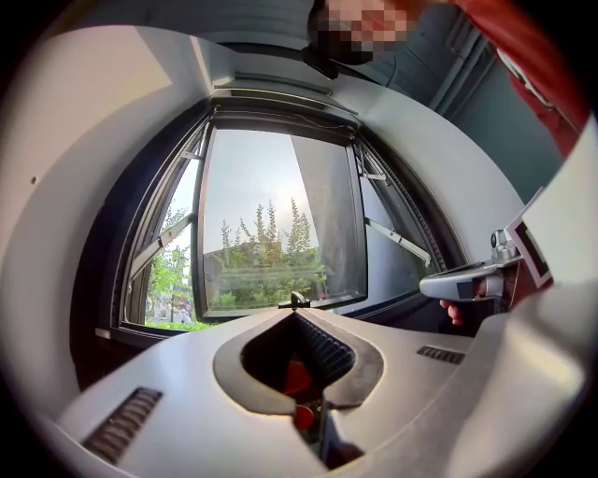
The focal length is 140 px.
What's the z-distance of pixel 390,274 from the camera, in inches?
Maybe 21.6 inches.
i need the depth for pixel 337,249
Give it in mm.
About 611 millimetres.
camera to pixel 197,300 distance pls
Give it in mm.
I'd estimate 397 millimetres.
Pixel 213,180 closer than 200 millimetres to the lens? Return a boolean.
False
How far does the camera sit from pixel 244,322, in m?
About 0.077 metres.
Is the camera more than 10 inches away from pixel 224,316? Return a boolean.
True
